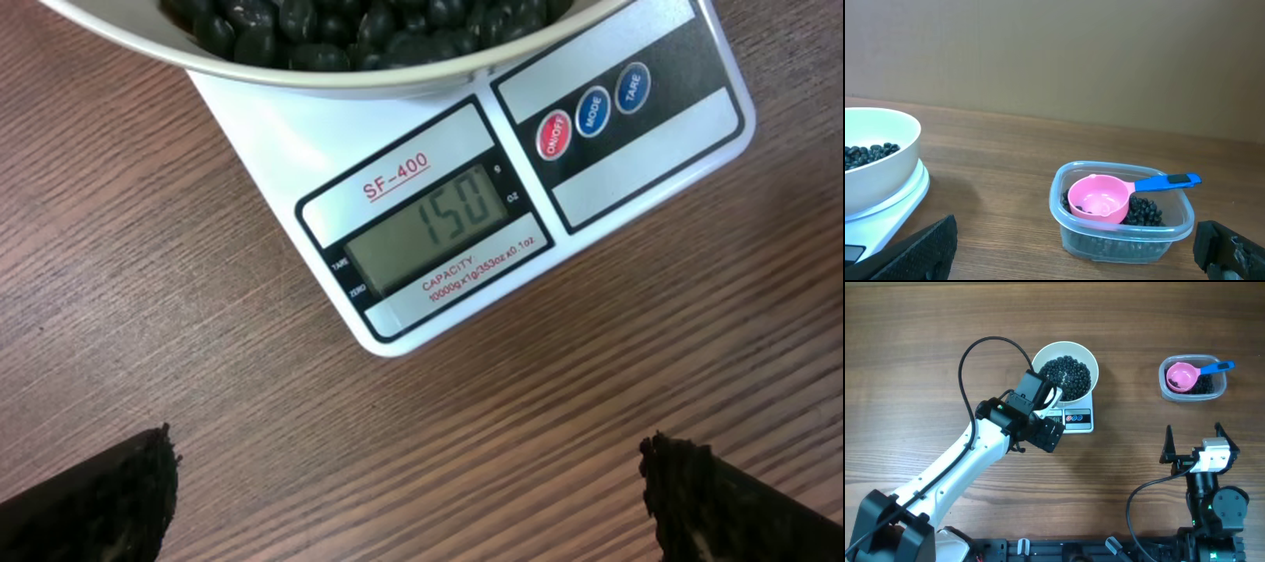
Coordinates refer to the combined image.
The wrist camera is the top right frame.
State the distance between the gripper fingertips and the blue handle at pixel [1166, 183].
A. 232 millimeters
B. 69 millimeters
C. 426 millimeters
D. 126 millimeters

A.

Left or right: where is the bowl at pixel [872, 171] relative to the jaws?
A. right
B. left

B.

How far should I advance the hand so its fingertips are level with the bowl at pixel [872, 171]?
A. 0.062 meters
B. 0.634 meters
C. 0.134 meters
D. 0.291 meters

C.

